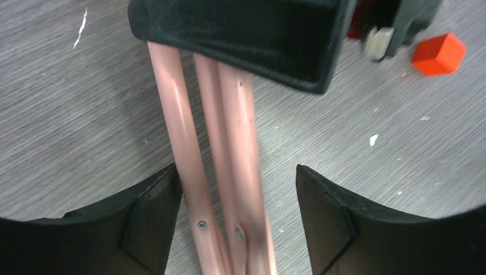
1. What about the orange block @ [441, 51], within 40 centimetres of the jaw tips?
Yes
